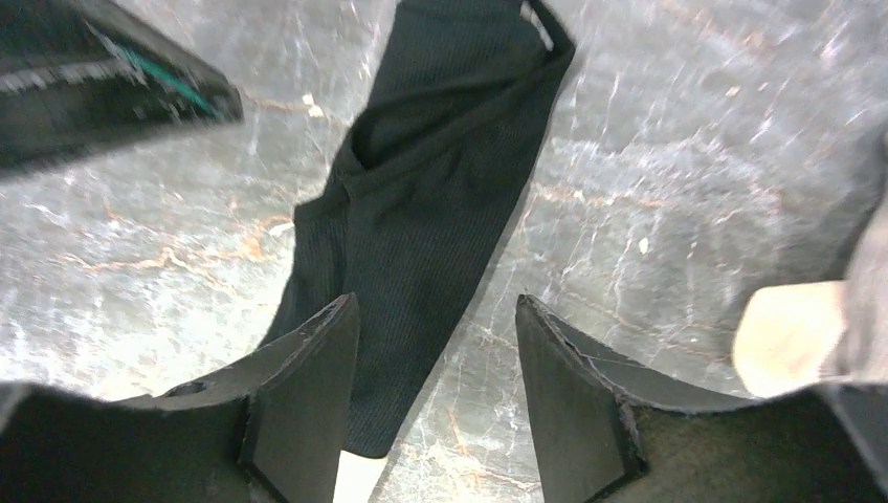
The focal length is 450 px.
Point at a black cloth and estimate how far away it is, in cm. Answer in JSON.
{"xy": [399, 230], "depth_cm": 18.4}
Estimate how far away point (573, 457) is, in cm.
8.6
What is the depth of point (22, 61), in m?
0.121
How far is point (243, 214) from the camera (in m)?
0.221
